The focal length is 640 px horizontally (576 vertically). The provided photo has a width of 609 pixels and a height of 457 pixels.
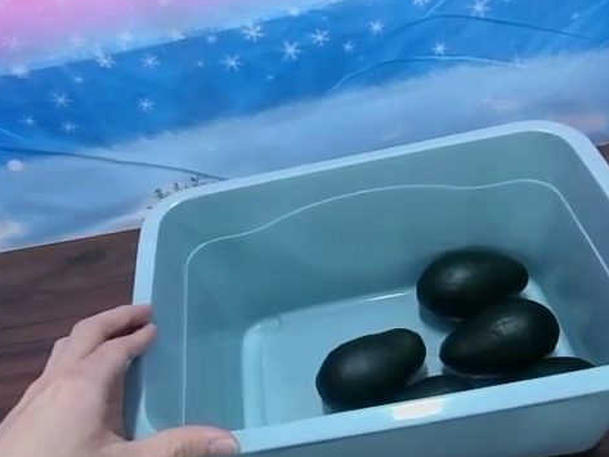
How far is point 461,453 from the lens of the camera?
0.409 m

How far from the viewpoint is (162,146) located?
0.651m

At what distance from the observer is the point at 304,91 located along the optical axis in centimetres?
62.2

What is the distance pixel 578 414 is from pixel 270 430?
19.9 centimetres

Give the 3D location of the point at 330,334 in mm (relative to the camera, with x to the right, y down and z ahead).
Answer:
(23, 105, 571)

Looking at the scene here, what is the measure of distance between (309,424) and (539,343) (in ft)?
0.724

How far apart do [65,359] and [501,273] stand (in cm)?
34.7

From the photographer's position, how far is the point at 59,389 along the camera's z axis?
0.980 feet

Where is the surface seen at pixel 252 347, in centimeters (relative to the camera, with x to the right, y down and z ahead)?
(-4.6, 11.7, 57.2)

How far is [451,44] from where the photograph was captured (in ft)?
1.988

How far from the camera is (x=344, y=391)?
479 millimetres

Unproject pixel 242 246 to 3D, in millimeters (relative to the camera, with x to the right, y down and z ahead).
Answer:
(-57, 18, 587)

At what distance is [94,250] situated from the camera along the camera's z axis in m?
0.710

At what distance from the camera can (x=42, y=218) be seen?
2.308ft

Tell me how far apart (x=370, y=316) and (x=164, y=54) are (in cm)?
31.6

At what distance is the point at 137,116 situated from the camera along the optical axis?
0.620 metres
